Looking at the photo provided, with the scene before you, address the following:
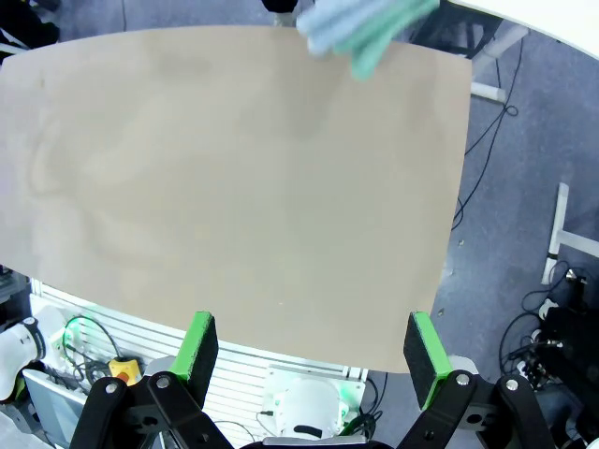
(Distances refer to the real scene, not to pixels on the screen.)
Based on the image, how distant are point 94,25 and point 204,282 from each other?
1829mm

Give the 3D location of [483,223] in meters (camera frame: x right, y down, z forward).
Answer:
(0.833, -0.041, 1.397)

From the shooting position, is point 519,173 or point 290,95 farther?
point 519,173

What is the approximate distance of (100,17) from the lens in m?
1.42

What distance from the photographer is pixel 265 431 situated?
0.82 metres

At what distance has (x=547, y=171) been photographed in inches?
51.50

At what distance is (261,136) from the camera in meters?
0.56

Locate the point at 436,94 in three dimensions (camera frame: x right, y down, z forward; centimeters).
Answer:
(23.3, -23.7, 51.9)

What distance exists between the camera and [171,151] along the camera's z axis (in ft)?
1.92

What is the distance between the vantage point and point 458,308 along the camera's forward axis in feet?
4.81

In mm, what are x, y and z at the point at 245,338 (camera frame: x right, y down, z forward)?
(-106, 204, 625)

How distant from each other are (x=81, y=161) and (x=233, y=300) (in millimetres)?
445

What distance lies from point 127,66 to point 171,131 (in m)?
0.19

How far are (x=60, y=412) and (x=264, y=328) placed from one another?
916 mm

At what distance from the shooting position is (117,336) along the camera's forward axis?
0.83 meters

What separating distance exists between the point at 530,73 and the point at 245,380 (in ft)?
5.75

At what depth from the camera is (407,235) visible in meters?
0.56

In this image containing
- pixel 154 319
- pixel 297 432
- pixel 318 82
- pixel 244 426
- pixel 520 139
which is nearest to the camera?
pixel 318 82

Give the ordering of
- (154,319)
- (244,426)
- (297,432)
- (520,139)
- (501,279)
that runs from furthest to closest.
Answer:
(501,279) → (520,139) → (244,426) → (154,319) → (297,432)

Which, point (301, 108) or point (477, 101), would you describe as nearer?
point (301, 108)

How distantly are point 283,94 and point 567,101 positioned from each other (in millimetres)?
1591

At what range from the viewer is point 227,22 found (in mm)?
1363

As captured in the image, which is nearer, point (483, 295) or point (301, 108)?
point (301, 108)
